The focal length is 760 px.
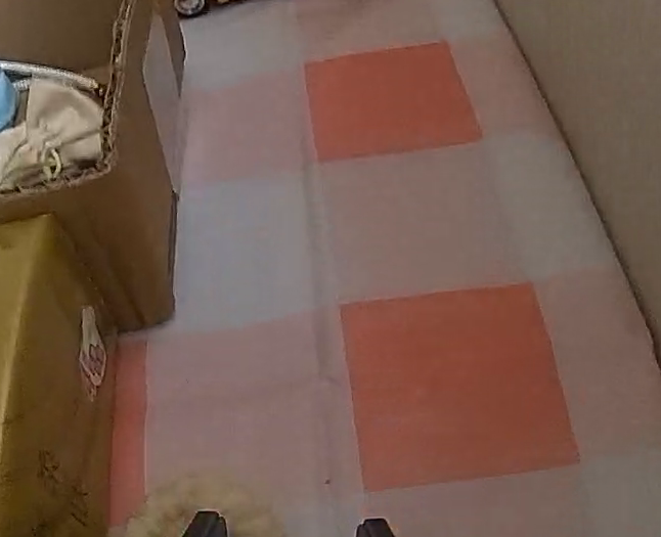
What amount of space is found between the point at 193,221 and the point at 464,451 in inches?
4.39

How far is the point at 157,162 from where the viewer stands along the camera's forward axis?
212 millimetres

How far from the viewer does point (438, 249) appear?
0.726ft

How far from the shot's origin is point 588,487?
174 mm

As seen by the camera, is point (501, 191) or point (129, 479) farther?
point (501, 191)

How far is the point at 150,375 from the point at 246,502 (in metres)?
0.048

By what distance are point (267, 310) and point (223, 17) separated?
0.511ft

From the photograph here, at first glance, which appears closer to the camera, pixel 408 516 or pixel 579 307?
pixel 408 516

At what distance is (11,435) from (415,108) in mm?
178

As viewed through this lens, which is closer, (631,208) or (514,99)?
(631,208)

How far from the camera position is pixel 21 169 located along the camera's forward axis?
21.3cm

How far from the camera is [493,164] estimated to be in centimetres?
24.1

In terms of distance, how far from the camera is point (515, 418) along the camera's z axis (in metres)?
0.187

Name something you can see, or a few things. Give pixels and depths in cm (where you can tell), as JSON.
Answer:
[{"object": "open cardboard box", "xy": [132, 85], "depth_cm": 19.3}, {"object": "round cream puff", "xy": [156, 534]}]

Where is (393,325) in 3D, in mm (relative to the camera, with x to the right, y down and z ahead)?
(17, 15, 207)

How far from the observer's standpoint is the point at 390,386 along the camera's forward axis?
19.6cm

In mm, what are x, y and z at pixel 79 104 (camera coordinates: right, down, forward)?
(-76, -51, 221)

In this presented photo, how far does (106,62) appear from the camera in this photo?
0.919 feet
